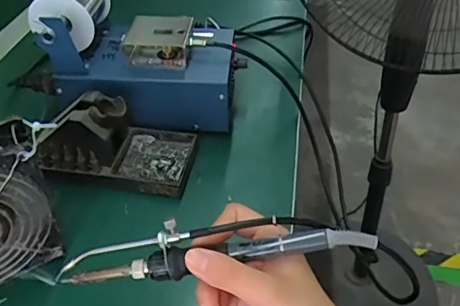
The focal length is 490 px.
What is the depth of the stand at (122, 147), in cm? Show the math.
Edges: (39, 135), (191, 170)
Actual size across the view ≈ 14.9 cm
Apparent size = sqrt((191 - 39)^2 + (170 - 135)^2) = 156 px
Depth = focal length * actual size / apparent size = 490 * 14.9 / 156 = 46.8 cm
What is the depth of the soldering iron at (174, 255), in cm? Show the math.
Edges: (78, 255), (378, 243)
Actual size across the view ≈ 19.5 cm
Apparent size = sqrt((378 - 78)^2 + (255 - 243)^2) = 300 px
Depth = focal length * actual size / apparent size = 490 * 19.5 / 300 = 31.9 cm
